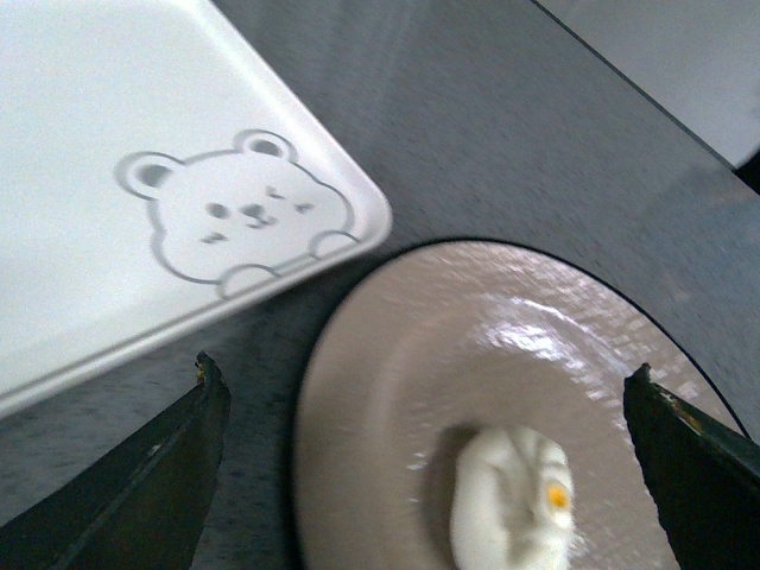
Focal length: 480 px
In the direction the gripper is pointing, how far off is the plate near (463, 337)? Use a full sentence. Depth-wise, along the approach, the plate near (463, 337) lies in front of the fingers by 10.5 centimetres.
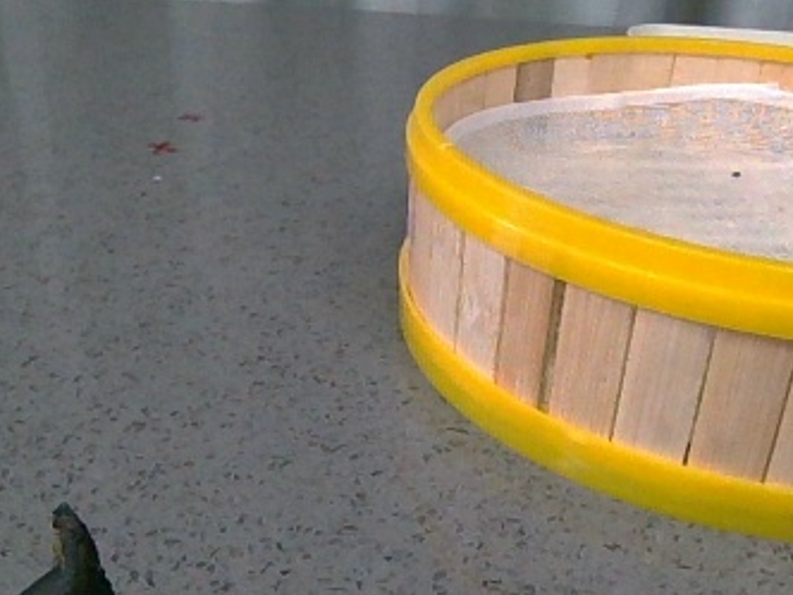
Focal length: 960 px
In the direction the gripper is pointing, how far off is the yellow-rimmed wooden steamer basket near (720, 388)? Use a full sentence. Depth-wise, along the approach, the yellow-rimmed wooden steamer basket near (720, 388) lies in front of the fingers by 10.4 centimetres.
